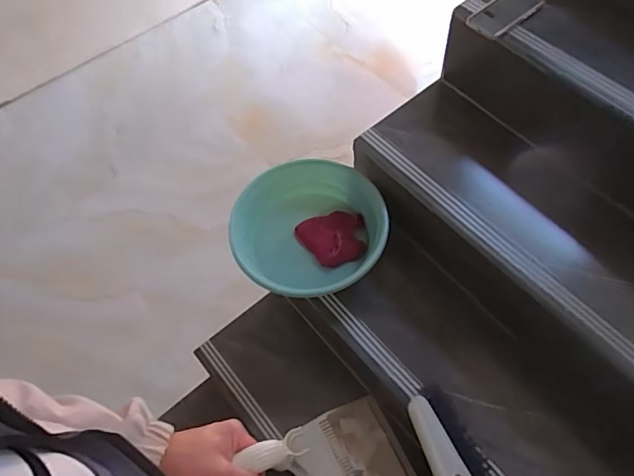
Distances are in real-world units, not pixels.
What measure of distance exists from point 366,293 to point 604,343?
1.780 ft

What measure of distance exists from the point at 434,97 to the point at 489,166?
0.21 metres

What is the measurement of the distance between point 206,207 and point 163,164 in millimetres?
312

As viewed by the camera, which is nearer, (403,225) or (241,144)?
(403,225)

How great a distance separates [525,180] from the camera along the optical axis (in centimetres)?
111.0

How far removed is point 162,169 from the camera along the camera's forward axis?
93.29 inches

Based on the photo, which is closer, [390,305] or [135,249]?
[390,305]

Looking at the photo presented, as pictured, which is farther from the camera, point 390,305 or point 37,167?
point 37,167

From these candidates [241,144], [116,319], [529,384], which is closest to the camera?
[529,384]

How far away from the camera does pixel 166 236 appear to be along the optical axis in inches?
89.50

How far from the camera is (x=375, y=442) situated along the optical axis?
1.16 m

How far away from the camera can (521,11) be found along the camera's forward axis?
102.6cm

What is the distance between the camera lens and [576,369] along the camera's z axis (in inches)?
43.08

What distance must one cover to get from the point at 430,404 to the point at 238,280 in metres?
1.33

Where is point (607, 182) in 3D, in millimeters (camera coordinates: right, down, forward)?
(612, -116, 1021)

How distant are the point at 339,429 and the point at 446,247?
19.80 inches

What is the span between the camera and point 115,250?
7.370 feet

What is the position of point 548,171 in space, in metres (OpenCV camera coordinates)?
(0.511, -0.148, 1.077)

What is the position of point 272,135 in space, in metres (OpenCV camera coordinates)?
(-0.225, -0.519, 2.522)

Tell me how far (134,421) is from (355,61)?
2.43m

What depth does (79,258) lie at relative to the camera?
7.270ft

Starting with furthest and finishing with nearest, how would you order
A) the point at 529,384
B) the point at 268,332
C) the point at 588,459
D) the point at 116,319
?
the point at 116,319 > the point at 268,332 > the point at 529,384 > the point at 588,459

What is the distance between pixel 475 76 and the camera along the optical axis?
1101 mm
